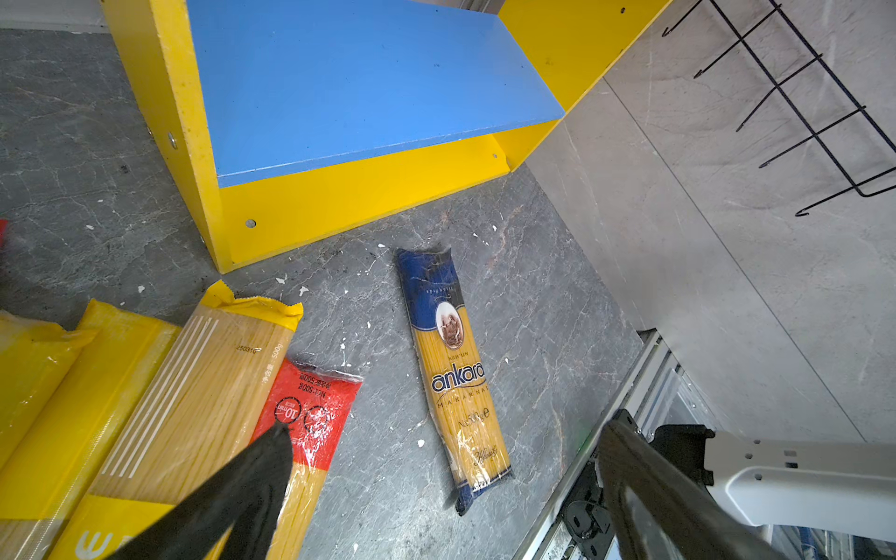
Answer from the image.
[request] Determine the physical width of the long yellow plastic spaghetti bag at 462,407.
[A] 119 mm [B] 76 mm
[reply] [B]
